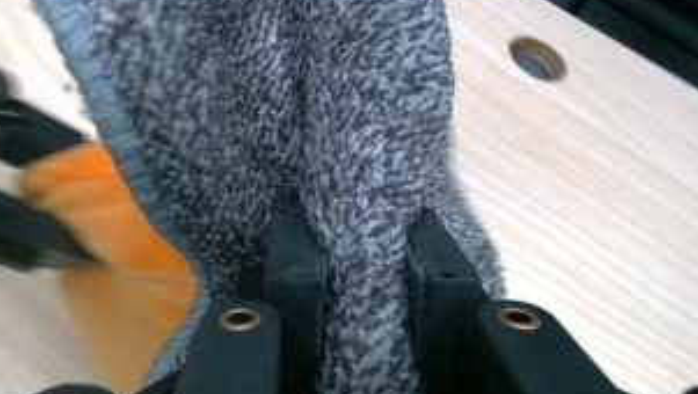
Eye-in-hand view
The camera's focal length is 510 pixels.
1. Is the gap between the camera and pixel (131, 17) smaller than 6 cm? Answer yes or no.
no
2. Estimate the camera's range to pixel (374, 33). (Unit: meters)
0.089 m from the camera.
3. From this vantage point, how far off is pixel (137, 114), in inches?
Close to 3.1 in.
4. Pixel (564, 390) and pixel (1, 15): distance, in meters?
~0.358 m
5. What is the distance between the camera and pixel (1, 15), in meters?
I'd say 0.291 m.
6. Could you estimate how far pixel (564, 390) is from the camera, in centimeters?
I'd estimate 5.7 cm.
